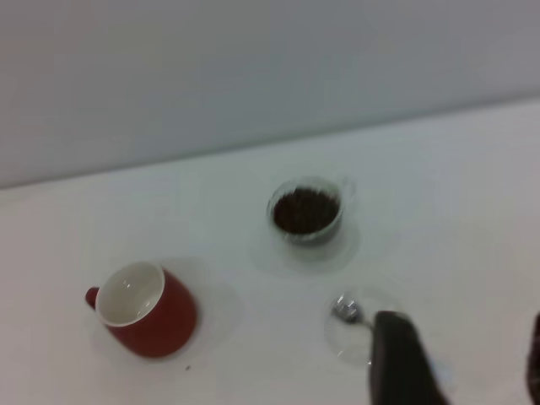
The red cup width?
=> A grasp on the red cup requires a jaw opening of about 107 millimeters.
